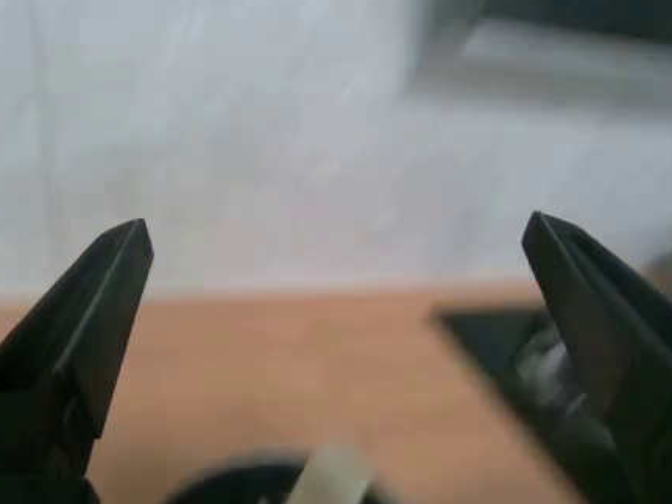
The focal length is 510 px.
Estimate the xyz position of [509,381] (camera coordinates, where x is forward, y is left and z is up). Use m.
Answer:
(0.698, -0.237, -0.178)

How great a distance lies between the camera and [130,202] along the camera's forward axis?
0.596 metres

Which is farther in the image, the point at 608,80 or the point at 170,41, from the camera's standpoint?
the point at 608,80

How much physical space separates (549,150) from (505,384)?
1.165 ft

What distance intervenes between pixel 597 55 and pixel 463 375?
1.394ft

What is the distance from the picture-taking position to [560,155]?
78.4cm

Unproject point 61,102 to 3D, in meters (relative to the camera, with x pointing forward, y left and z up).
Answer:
(0.504, 0.289, 0.158)

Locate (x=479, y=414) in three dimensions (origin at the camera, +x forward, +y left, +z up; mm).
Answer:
(623, -176, -200)

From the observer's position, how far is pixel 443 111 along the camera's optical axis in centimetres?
67.0

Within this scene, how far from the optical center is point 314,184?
668 millimetres

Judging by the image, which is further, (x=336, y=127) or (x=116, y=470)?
(x=336, y=127)

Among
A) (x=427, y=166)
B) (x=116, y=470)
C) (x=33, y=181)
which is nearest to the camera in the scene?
(x=116, y=470)

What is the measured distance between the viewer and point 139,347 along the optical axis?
557 millimetres

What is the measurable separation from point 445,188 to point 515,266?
272 mm

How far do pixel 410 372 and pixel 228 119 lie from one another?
392 mm

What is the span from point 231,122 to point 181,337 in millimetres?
264

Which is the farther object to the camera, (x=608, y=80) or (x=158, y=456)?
(x=608, y=80)

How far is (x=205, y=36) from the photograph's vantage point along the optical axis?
51.7 centimetres

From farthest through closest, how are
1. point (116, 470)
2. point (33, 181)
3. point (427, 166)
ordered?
point (427, 166) > point (33, 181) > point (116, 470)

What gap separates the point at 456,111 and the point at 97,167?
0.460m

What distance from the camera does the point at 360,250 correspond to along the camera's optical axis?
771 mm

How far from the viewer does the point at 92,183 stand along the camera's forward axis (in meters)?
0.571

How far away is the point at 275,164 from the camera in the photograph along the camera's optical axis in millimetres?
630
